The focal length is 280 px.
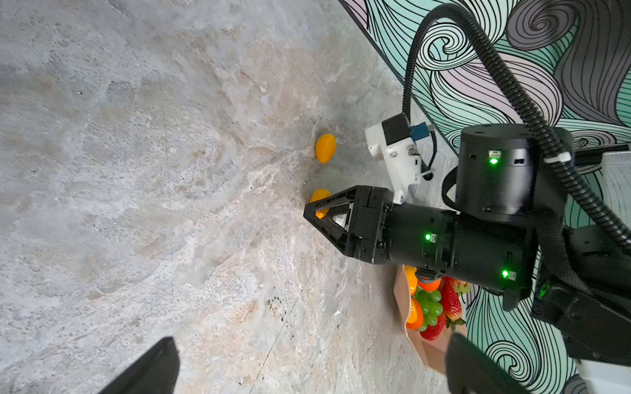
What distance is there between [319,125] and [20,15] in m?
0.279

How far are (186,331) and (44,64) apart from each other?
21.0cm

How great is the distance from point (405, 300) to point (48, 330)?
1.222ft

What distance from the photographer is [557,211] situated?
0.617ft

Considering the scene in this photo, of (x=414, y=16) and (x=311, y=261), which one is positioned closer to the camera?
(x=311, y=261)

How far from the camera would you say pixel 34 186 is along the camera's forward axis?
177 mm

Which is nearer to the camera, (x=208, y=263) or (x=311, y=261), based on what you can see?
(x=208, y=263)

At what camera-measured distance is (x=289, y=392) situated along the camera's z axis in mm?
314

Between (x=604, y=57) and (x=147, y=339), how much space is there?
0.760 m

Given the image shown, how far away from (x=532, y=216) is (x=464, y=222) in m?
0.046

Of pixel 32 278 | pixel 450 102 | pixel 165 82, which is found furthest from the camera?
pixel 450 102

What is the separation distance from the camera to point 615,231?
170 millimetres

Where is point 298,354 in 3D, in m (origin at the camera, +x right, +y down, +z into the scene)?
(-0.020, 0.167, 0.325)

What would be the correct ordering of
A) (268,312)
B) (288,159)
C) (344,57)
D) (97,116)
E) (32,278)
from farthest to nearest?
(344,57) > (288,159) > (268,312) > (97,116) > (32,278)

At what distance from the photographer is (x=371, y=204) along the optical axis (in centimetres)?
25.7

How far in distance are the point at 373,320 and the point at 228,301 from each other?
10.01 inches

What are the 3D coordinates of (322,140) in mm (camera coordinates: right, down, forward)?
(8, -67, 355)

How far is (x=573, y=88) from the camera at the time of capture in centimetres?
55.0

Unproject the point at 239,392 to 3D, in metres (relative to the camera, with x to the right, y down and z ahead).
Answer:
(-0.072, 0.173, 0.271)

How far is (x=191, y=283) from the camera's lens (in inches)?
9.61

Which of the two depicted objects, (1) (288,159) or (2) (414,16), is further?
(2) (414,16)

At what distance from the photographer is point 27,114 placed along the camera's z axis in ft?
0.577

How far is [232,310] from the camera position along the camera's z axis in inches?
10.63
